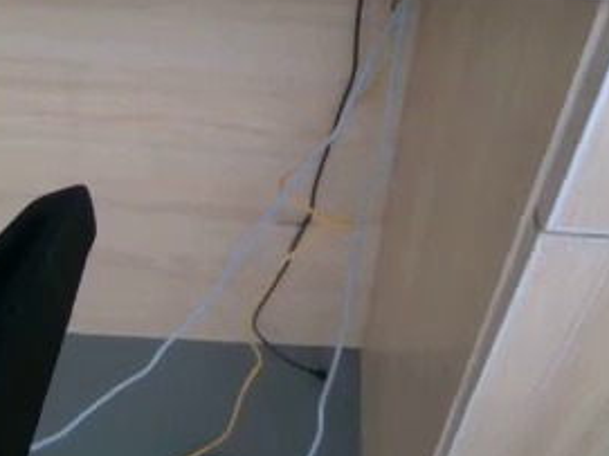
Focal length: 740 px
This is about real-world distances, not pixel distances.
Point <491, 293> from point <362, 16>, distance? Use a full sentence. Measured point to point, point <491, 293> and point <362, 16> are 48.3 cm apart.
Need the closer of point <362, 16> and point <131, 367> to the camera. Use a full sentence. Of point <362, 16> and point <131, 367>, the camera is closer to point <362, 16>.
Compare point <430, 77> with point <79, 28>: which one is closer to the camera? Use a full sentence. For point <430, 77> versus point <79, 28>, closer to the camera is point <430, 77>.
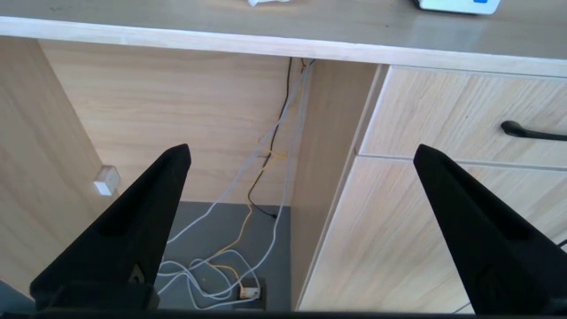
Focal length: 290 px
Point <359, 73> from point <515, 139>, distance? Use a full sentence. Measured point to point, point <359, 73> and point <515, 139> are 20.0 cm apart.
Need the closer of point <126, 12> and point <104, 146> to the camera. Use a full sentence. Of point <126, 12> and point <104, 146>, the camera is closer to point <126, 12>.
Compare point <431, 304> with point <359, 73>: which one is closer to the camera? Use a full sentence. For point <431, 304> versus point <359, 73>, closer to the camera is point <359, 73>.
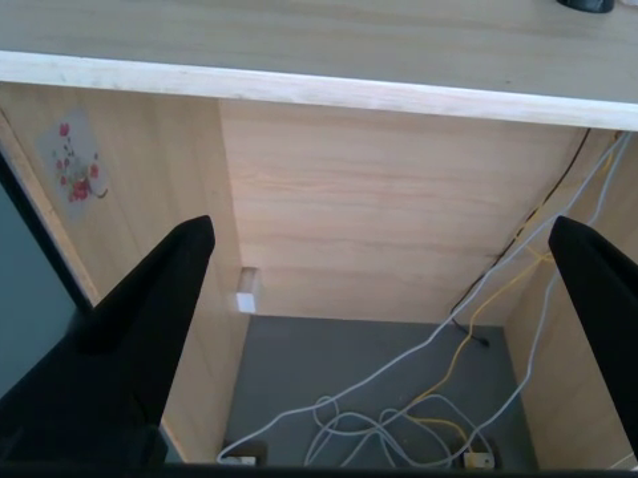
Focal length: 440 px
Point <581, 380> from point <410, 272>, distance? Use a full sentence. Measured point to point, point <581, 380> and point <410, 272> are 43.5 cm apart.
